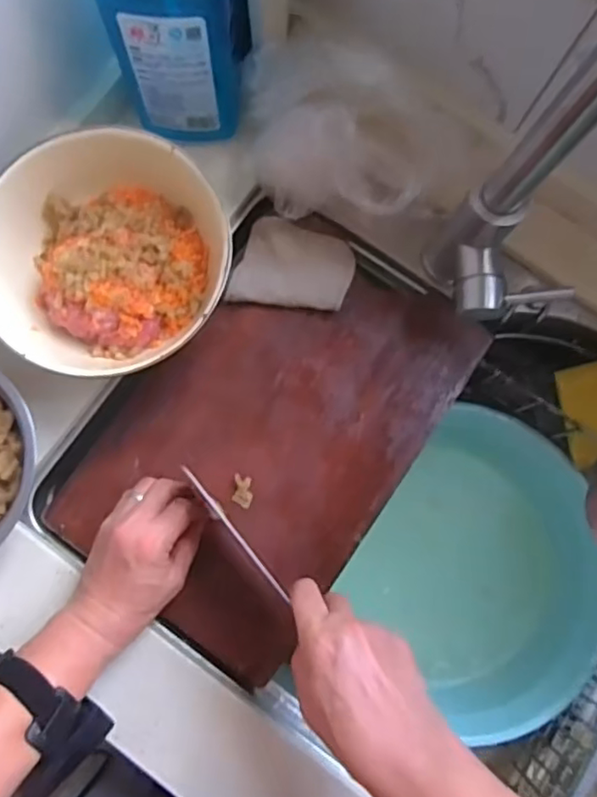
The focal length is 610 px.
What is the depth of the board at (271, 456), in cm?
54.7
